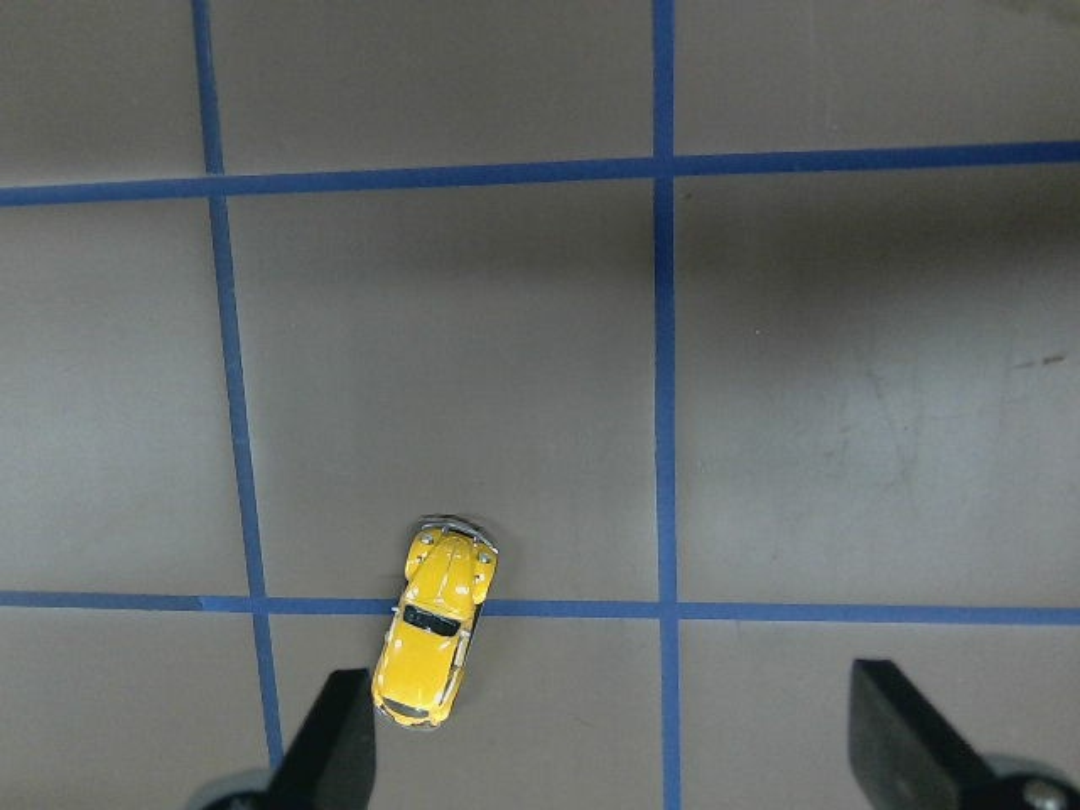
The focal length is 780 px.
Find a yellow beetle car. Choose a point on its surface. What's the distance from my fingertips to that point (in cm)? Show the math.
Where the fingertips would meet: at (605, 688), depth ≈ 16.0 cm
Yellow beetle car: at (451, 561), depth ≈ 42.1 cm
Ahead = object depth − fingertip depth = 42.1 − 16.0 = 26.1 cm
Right of the fingertips ≈ -6.2 cm
Down from the fingertips ≈ 2.5 cm
Total distance = √(ahead² + right² + down²) = √(26.1² + (-6.2)² + 2.5²) = 26.9 cm
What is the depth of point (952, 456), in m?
0.406
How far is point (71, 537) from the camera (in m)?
0.468
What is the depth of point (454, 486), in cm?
43.7
